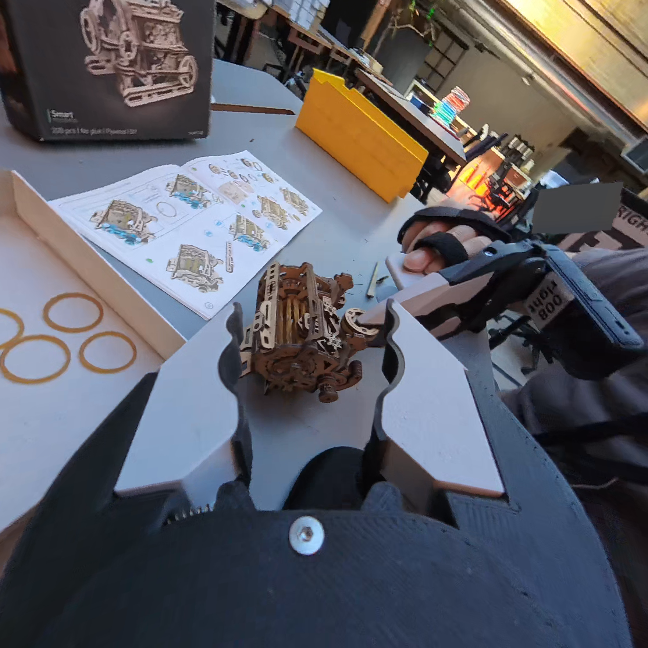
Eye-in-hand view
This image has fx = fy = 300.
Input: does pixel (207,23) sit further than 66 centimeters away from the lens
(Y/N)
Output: N
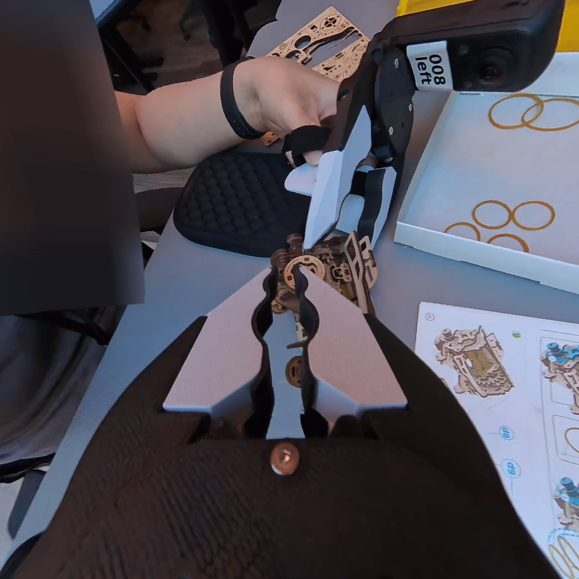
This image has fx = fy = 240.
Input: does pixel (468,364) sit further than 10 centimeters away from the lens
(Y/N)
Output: Y
